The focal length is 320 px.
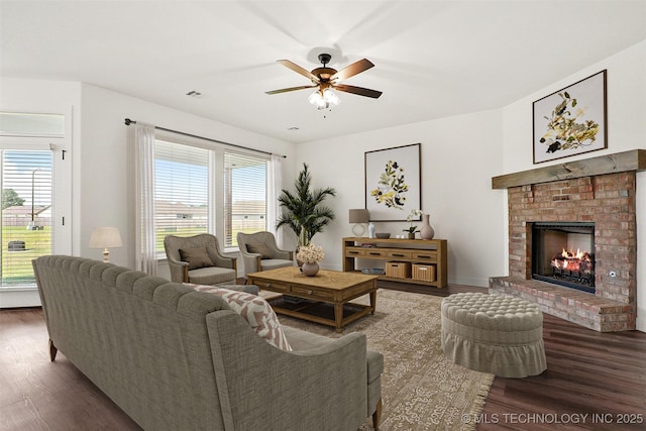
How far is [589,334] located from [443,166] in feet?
10.9

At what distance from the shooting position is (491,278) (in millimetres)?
4781

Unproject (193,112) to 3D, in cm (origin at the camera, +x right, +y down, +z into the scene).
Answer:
(-214, -170, 534)

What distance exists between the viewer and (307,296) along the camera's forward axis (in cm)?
337

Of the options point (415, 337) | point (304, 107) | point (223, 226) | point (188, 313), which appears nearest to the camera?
point (188, 313)

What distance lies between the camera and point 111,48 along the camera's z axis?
3.31 metres

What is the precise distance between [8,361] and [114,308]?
2056 millimetres

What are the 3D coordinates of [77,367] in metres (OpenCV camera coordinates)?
(-1.84, 1.14, 2.43)

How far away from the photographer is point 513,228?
15.9 feet

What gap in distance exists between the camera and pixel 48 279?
2.34 meters

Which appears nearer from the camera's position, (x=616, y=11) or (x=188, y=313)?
(x=188, y=313)

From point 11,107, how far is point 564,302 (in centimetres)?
697

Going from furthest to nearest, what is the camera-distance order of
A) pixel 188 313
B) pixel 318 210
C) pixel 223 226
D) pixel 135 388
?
pixel 318 210
pixel 223 226
pixel 135 388
pixel 188 313

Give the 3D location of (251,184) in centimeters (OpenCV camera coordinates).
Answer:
(-146, -64, 664)

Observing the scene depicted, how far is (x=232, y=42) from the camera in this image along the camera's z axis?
3.19 metres

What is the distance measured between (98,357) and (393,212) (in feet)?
16.8

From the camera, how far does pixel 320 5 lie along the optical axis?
103 inches

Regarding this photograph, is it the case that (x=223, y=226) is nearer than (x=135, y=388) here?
No

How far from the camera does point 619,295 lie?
331cm

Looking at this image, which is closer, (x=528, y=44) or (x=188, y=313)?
(x=188, y=313)

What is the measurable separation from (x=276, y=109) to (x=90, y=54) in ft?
7.98

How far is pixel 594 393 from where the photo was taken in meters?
2.09

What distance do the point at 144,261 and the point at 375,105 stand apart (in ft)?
13.5
